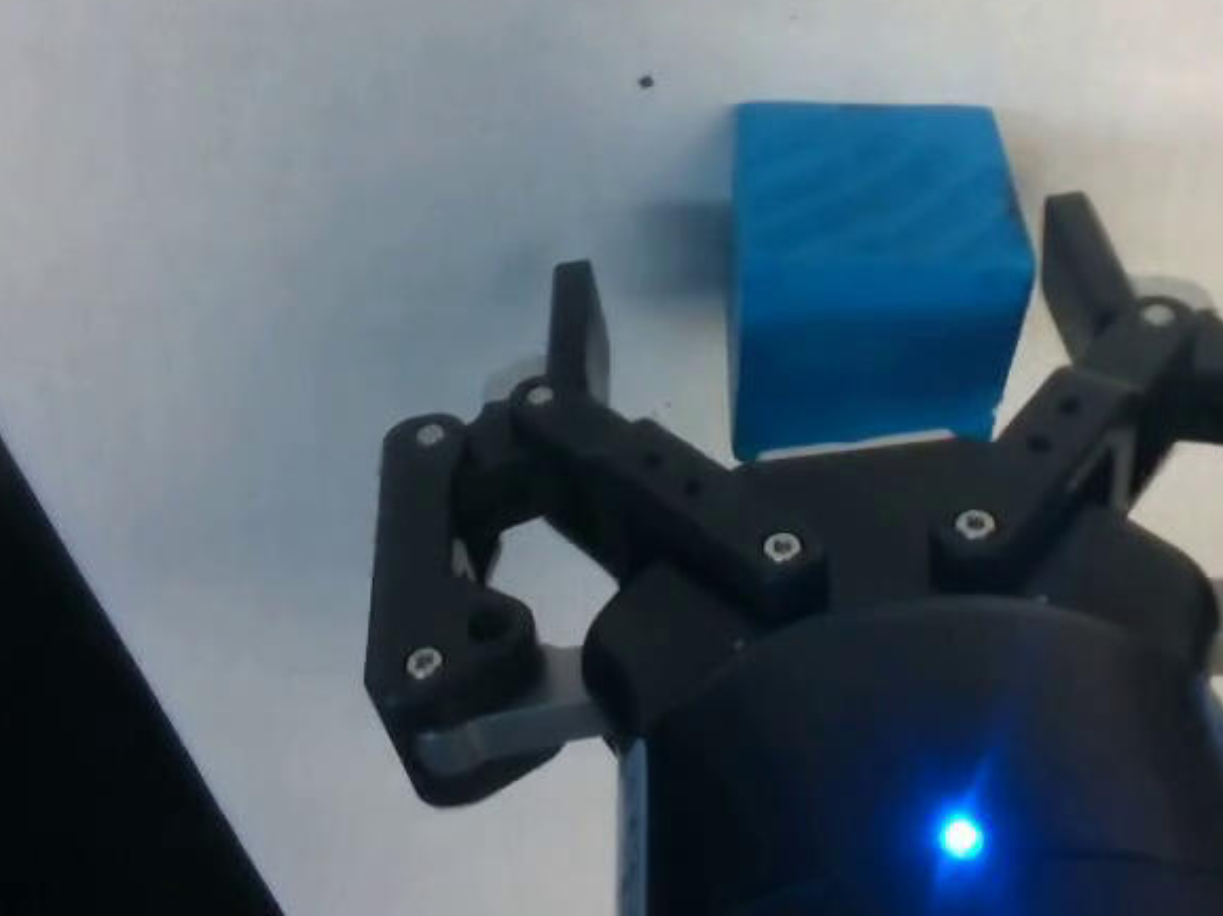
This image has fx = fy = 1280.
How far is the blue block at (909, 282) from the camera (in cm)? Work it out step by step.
True span ≈ 5.1 cm
Opposite edges: (731, 282), (1031, 282)
Span in pixels = 1031 - 731 = 300 px
Depth = focal length × true span / span in pixels = 1280 × 5.1 / 300 = 21.8 cm
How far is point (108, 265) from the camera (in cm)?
28.4
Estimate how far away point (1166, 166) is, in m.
0.254
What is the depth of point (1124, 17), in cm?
23.3
